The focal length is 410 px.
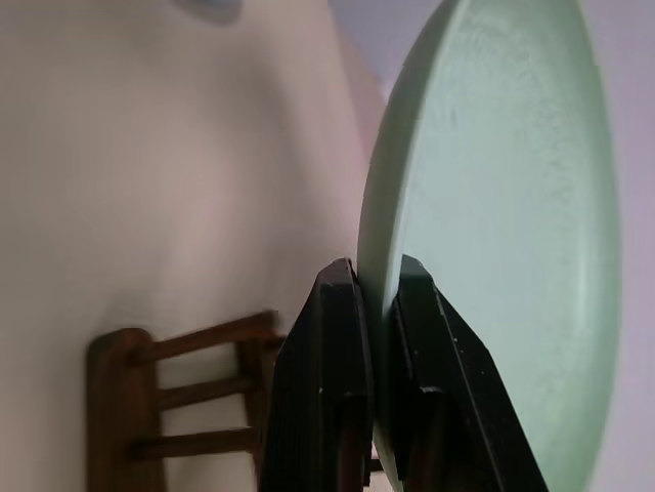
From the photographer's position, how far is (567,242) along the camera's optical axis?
0.192m

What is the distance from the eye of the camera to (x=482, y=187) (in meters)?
0.141

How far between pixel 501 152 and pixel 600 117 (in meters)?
0.082

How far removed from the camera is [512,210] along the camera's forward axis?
0.512 feet

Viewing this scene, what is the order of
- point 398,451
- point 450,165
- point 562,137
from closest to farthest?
point 398,451 → point 450,165 → point 562,137

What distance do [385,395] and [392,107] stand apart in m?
0.057

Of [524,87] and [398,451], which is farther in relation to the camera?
[524,87]

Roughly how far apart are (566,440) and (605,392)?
1.82 inches

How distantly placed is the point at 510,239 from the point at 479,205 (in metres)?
0.025

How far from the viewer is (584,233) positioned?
0.201 meters

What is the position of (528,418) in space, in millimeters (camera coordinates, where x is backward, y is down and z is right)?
(-165, 71, 85)

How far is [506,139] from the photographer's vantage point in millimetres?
148

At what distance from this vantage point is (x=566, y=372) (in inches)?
7.54

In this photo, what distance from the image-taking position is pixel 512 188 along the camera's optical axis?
0.155 metres

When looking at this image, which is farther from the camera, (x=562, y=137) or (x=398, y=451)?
(x=562, y=137)

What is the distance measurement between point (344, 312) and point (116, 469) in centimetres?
14.9

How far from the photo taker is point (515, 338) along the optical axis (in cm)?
17.1

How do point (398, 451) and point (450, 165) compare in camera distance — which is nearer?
point (398, 451)

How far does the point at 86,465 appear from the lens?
0.160 meters

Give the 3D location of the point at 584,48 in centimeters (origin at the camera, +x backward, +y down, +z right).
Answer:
(-16.8, -8.3, 11.0)

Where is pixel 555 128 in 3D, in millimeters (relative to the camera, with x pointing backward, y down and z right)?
(-172, -50, 99)

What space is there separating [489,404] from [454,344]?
1.0 cm

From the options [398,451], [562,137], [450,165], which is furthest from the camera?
[562,137]
